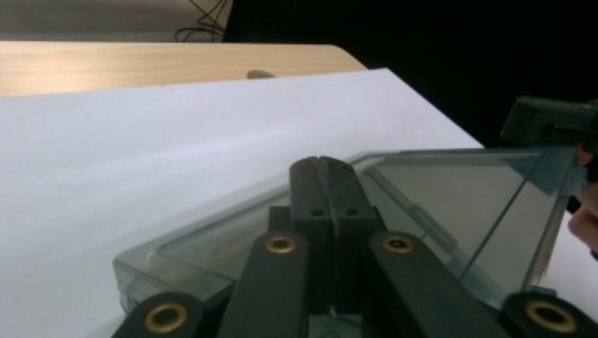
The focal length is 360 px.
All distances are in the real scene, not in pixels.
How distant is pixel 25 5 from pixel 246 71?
1528 mm

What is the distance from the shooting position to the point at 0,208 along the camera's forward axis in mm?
176

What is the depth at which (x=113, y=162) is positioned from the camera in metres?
0.227

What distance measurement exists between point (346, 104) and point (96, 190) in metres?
0.302

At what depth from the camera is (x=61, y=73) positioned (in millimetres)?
296

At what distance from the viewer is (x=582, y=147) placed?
211 millimetres

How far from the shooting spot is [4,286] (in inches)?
6.08

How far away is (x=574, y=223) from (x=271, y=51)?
397 mm

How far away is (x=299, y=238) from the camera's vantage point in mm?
71

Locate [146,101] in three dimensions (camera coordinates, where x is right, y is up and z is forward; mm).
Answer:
(-123, 54, 281)

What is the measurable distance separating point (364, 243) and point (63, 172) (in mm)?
203

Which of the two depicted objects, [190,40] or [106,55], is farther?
[190,40]

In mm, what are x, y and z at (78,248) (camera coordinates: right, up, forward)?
(-114, -41, 180)

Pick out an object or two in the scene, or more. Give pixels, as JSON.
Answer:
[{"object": "lid", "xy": [461, 206]}]

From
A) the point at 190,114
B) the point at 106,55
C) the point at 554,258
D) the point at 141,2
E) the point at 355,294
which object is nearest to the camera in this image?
the point at 355,294

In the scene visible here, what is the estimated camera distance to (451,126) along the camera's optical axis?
53.4 centimetres

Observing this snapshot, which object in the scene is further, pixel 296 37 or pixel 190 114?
pixel 296 37

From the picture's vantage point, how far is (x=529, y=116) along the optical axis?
202 mm
